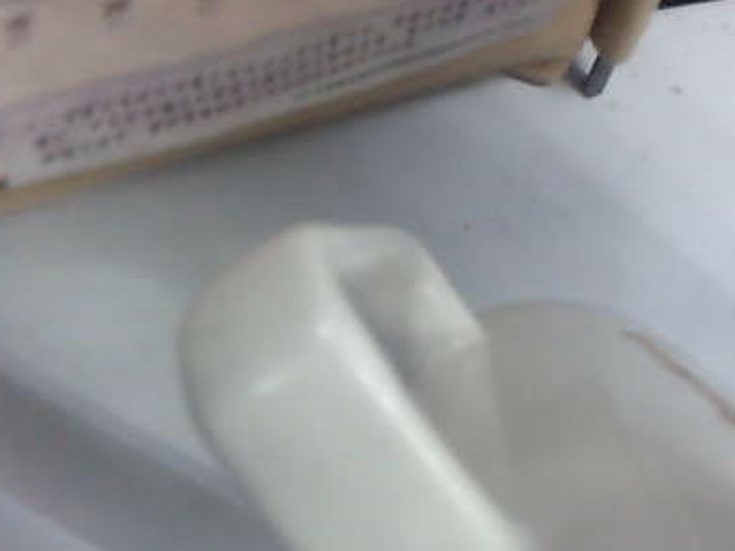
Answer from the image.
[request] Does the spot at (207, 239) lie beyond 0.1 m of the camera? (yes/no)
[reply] Yes.
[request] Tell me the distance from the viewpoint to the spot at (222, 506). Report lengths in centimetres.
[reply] 18.5 cm.
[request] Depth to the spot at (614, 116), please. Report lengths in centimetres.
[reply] 21.8 cm.
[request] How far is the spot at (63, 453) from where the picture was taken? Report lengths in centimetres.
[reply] 18.0 cm.
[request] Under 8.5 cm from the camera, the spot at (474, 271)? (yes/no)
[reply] No.
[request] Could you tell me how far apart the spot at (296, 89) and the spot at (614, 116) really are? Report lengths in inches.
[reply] 3.6 in.
